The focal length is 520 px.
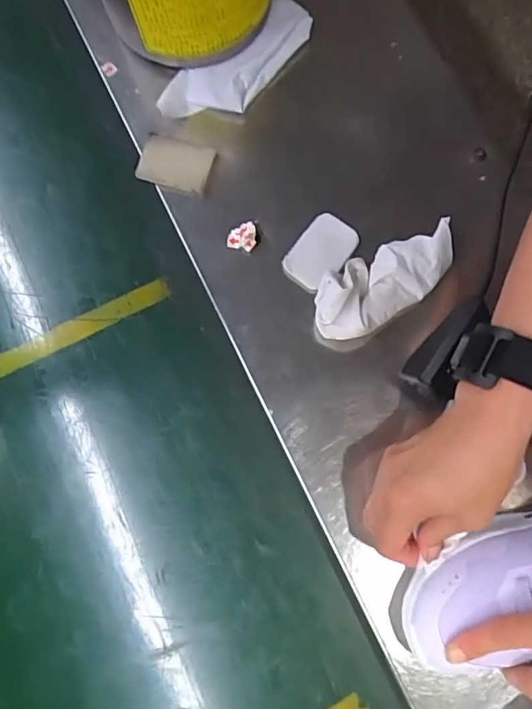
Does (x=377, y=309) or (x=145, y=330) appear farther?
(x=145, y=330)

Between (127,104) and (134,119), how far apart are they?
15mm

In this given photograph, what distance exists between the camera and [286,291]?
15.77 inches

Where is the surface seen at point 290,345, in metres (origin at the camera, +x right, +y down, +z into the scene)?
(0.019, -0.006, 0.387)

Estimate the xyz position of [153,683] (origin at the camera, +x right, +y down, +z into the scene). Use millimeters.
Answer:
(-80, 235, 364)

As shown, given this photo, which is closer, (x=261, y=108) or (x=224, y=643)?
(x=224, y=643)

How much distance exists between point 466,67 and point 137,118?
3.509 ft

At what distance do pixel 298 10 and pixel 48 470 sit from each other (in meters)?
0.422

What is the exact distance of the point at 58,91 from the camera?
47.9cm

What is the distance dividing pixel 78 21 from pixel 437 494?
1.553 feet

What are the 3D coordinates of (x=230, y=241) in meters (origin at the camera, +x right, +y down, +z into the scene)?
(-0.026, -0.087, 0.409)

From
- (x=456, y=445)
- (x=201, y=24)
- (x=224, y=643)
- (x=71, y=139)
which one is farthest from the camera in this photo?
(x=71, y=139)

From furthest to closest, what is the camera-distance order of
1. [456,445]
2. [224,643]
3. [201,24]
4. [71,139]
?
[71,139]
[201,24]
[224,643]
[456,445]

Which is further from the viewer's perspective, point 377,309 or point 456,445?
point 377,309

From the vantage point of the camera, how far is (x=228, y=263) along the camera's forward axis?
16.05 inches

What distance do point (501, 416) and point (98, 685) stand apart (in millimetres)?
334

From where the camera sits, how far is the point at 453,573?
310 millimetres

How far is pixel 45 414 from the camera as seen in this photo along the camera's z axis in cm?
41.6

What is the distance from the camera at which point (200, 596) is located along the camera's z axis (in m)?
0.372

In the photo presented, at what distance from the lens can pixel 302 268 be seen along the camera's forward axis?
0.396m

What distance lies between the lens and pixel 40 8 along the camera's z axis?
0.488m

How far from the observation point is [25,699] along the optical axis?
368 millimetres

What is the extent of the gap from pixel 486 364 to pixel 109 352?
0.287 meters
